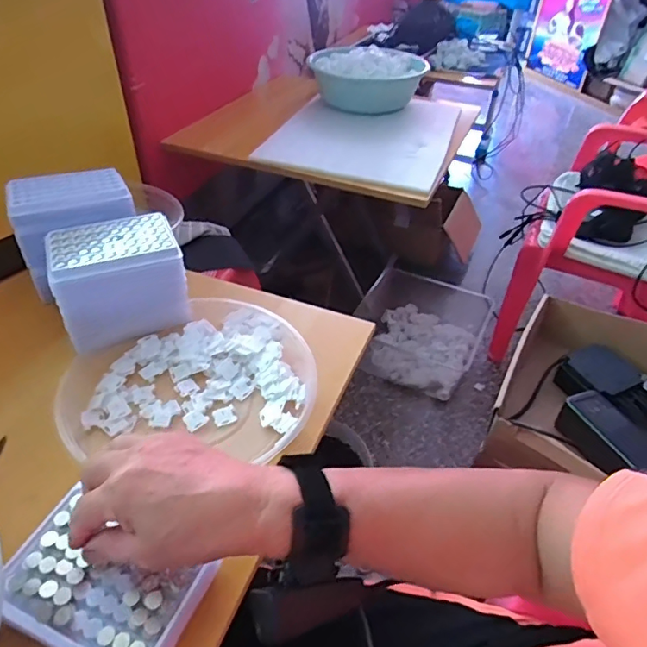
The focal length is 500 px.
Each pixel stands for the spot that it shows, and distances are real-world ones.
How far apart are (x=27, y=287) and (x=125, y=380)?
0.237 m

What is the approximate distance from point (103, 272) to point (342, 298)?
944 millimetres

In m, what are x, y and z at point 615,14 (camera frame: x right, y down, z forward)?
(1.313, -1.390, 2.263)

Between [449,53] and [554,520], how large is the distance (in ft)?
5.497

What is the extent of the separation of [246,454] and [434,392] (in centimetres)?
85.3

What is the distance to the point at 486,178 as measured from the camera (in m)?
2.043

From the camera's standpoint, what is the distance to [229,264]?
91.9 cm

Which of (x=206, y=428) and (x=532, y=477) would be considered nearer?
(x=532, y=477)

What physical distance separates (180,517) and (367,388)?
39.31 inches

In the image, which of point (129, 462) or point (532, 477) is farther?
point (532, 477)

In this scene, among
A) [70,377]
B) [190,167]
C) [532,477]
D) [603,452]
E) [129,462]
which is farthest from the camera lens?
[190,167]

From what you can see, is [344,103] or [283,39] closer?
[344,103]

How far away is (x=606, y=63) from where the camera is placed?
7.779ft

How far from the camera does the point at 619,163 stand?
3.957 feet

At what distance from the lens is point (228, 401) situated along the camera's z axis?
538mm

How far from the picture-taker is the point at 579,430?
648 mm

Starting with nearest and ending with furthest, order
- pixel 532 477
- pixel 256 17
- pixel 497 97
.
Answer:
pixel 532 477
pixel 256 17
pixel 497 97

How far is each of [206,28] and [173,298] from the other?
0.918 meters

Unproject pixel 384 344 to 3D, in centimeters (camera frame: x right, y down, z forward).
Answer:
(16.1, 5.6, 133.4)

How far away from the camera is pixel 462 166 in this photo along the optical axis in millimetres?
2076

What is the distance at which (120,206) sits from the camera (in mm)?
622

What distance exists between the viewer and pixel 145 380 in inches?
21.82

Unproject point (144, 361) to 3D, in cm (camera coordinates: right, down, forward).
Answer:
(-20.4, 4.4, 57.3)
